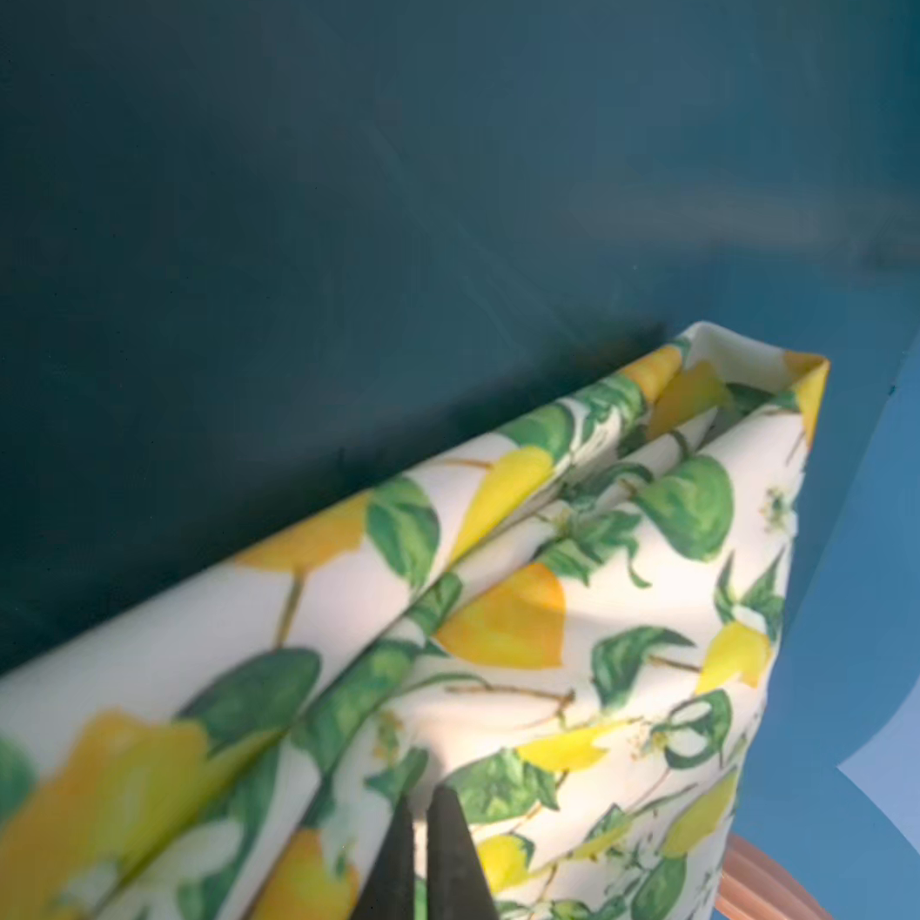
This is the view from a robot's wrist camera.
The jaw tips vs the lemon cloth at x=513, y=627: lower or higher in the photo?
lower
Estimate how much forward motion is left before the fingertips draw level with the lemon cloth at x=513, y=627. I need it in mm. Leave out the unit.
8
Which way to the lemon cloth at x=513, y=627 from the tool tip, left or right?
right
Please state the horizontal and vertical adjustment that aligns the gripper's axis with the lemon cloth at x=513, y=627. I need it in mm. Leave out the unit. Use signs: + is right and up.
(15, 28)
